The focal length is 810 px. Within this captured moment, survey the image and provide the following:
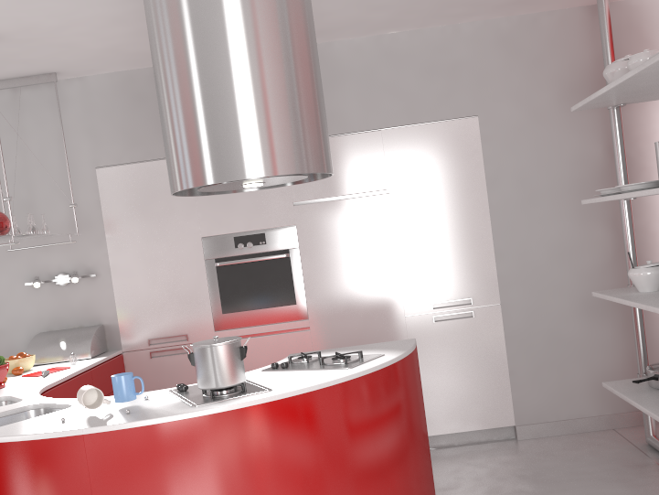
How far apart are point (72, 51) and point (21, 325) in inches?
69.9

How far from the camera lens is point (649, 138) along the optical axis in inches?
196

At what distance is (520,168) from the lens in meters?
5.00

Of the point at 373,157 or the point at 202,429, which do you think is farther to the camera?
the point at 373,157

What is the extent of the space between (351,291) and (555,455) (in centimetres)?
155

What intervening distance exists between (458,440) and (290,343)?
123 centimetres

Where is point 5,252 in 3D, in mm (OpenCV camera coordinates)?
(-2049, 31, 5146)

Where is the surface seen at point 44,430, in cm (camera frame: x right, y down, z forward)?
(-98, 63, 276)

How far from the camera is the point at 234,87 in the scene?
9.54 feet

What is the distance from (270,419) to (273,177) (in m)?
0.89

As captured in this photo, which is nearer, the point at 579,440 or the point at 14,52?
the point at 14,52

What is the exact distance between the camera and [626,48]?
4967mm

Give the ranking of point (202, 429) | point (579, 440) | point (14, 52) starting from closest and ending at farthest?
point (202, 429), point (14, 52), point (579, 440)

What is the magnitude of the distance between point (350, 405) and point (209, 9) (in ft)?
5.02

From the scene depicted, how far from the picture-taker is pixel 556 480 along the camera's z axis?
13.7 ft

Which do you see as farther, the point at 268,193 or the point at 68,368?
the point at 268,193

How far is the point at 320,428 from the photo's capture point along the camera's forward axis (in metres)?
2.95

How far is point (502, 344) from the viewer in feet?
16.5

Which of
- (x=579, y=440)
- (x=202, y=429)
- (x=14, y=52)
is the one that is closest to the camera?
(x=202, y=429)

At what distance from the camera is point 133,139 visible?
5.10 m

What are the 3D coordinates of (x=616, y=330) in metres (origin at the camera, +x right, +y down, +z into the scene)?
(1.78, 0.52, 4.99)

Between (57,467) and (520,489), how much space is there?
2.41 metres

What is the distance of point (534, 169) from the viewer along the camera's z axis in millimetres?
5002
